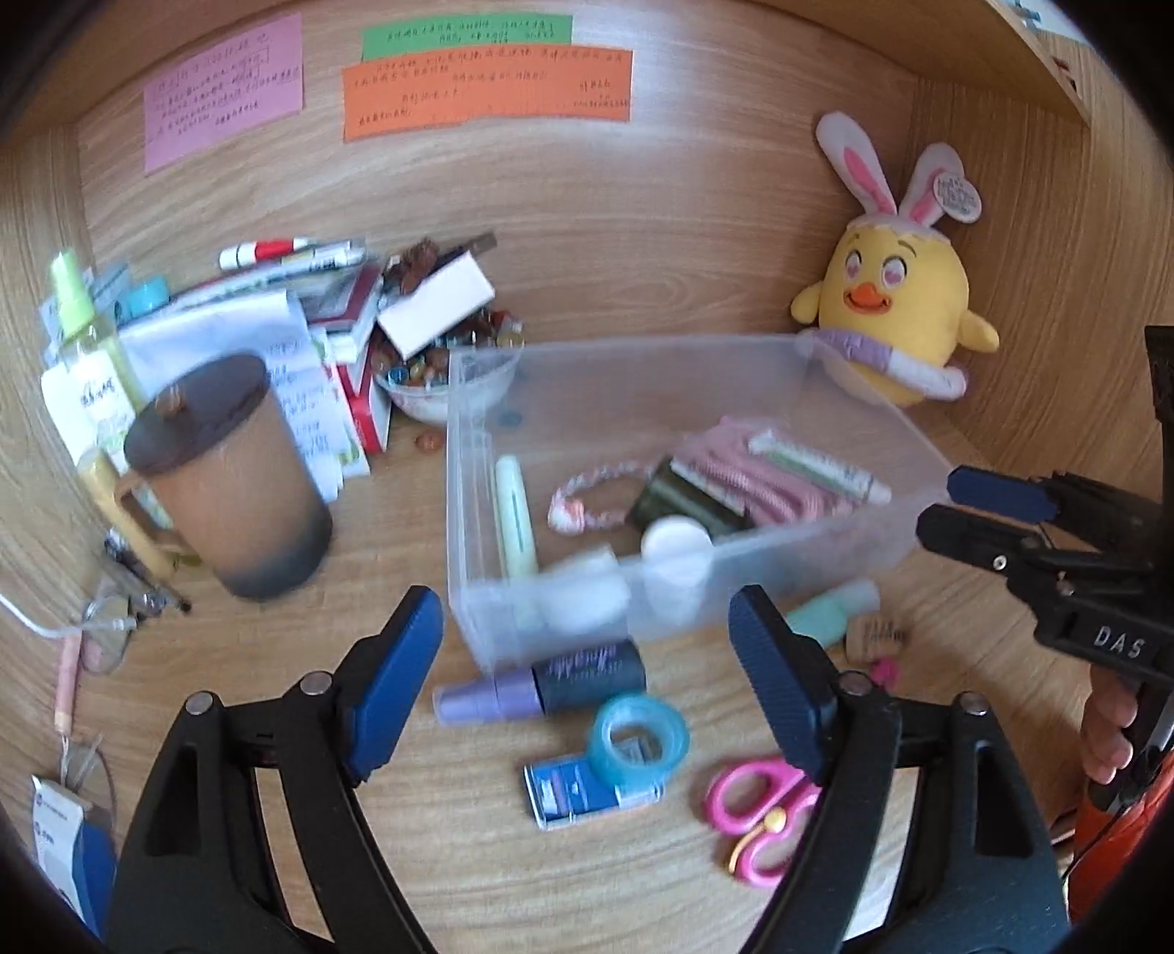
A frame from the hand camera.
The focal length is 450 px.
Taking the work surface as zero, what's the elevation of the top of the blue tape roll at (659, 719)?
About 2.2 cm
